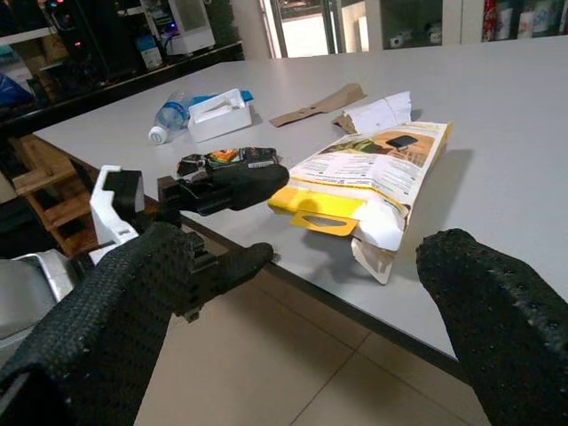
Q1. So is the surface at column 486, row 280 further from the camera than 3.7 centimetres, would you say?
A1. Yes.

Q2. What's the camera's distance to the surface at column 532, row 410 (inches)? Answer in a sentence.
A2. In this image, the depth of the surface at column 532, row 410 is roughly 2.5 inches.

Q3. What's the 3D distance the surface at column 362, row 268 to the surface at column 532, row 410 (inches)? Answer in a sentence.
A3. Between the surface at column 362, row 268 and the surface at column 532, row 410, the distance is 7.5 inches.

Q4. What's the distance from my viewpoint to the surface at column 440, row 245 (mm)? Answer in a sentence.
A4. The distance from the camera to the surface at column 440, row 245 is 94 millimetres.

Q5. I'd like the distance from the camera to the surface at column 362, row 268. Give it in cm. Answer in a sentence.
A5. The surface at column 362, row 268 lies at roughly 25.4 centimetres from the camera.

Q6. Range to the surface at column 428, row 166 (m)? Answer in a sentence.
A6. Seen from the camera, the surface at column 428, row 166 lies at a depth of 0.301 metres.

